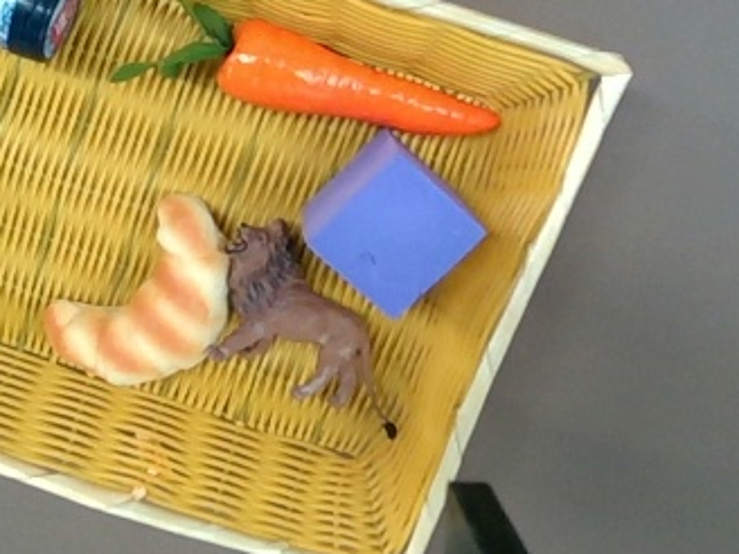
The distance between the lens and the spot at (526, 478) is 526 millimeters.
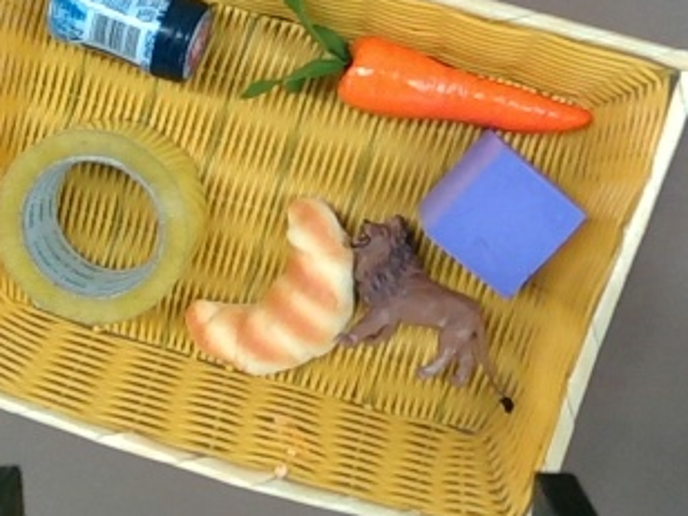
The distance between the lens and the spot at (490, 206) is 453 millimeters.
